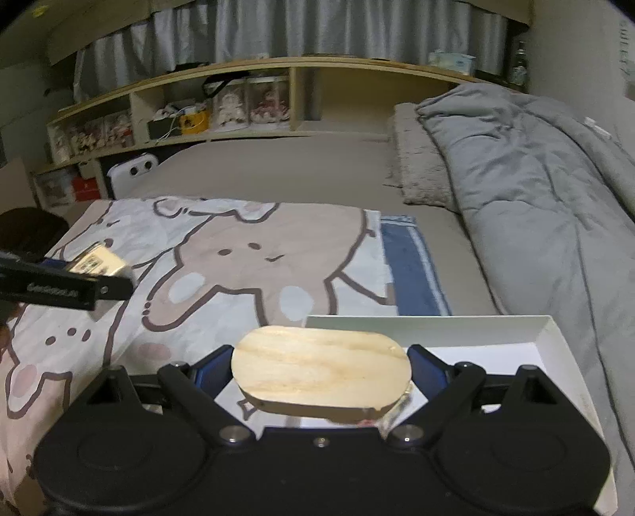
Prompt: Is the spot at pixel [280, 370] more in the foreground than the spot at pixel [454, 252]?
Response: Yes

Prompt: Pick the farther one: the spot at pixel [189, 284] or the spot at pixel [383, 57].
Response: I'd go with the spot at pixel [383, 57].

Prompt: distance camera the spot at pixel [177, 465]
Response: Somewhere near 4.2 cm.

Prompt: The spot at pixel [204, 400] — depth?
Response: Close to 6.6 cm.

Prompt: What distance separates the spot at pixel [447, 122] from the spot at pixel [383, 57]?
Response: roughly 66.4 cm

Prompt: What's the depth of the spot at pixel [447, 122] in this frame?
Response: Maybe 58.7 cm.

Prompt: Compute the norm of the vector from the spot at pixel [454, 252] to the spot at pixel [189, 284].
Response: About 46.0 cm.

